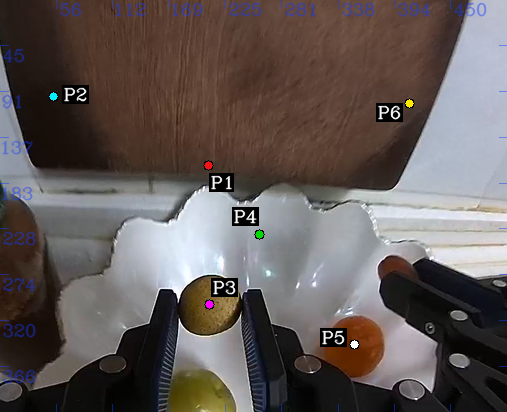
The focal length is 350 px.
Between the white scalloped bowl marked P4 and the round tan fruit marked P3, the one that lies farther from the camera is the white scalloped bowl.
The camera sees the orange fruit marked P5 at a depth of 21 centimetres.
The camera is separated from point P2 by 17 centimetres.
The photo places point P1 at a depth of 22 centimetres.
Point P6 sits 19 centimetres from the camera.
